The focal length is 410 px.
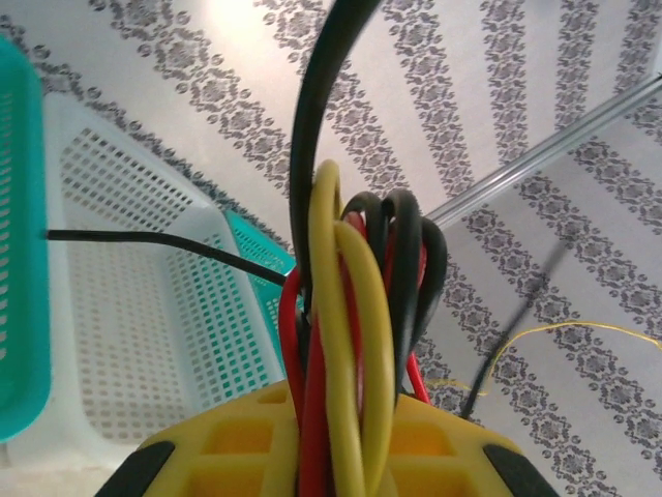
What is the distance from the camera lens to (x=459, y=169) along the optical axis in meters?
0.86

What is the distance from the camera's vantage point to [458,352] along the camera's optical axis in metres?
0.84

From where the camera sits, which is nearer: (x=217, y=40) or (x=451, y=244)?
(x=217, y=40)

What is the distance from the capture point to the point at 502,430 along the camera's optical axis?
0.76 m

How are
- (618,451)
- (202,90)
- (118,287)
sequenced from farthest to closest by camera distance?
(618,451) > (202,90) > (118,287)

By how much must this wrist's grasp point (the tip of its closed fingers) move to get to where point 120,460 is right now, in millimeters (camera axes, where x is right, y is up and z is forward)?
(-114, -81, 129)

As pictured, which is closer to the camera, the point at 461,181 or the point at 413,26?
the point at 413,26

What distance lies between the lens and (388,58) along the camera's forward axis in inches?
22.98

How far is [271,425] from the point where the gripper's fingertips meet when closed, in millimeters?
26

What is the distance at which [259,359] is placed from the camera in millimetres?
461

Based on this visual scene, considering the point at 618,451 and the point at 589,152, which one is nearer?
the point at 618,451

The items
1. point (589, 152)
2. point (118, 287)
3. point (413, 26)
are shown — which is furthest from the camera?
point (589, 152)

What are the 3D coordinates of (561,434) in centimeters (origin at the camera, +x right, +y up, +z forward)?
(42.4, -32.6, 72.0)

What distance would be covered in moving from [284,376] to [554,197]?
73.3 cm

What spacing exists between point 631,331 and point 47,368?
87.7 cm

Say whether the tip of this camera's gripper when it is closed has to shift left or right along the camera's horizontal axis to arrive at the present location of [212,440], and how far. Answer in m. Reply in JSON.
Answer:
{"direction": "left", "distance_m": 0.020}

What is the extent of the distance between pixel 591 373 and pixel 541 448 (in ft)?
0.54

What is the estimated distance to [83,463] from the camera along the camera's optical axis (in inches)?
8.57

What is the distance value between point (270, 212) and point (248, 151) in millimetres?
151

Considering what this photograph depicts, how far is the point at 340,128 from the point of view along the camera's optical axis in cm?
65.2

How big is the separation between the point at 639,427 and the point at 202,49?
2.897 feet

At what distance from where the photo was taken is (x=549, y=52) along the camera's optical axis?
700 mm

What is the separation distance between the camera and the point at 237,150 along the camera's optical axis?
0.60 m

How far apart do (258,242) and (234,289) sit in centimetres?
18.9

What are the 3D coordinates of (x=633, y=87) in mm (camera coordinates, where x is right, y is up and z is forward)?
(664, 353, 864)

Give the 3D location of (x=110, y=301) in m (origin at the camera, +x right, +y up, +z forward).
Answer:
(-0.226, -0.053, 0.426)

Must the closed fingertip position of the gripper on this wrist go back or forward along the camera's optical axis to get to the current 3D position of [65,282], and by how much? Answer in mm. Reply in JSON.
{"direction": "forward", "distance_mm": 165}
